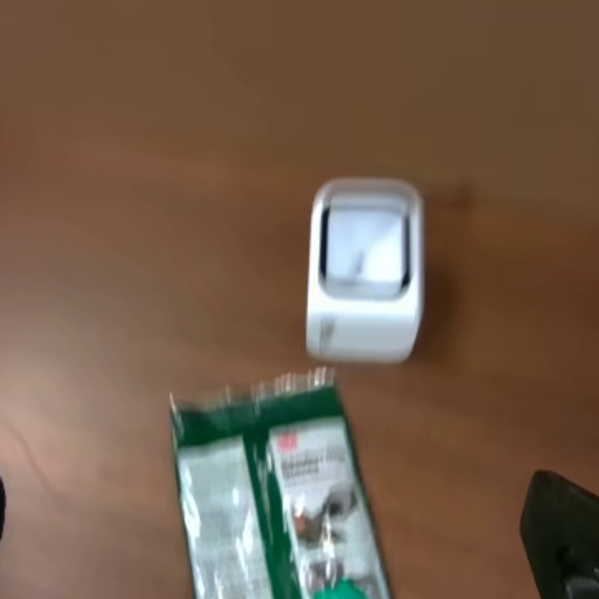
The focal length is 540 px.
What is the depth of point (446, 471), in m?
0.405
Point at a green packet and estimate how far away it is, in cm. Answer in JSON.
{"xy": [277, 516], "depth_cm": 38.3}
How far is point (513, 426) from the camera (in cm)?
42.2
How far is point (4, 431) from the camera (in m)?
0.444
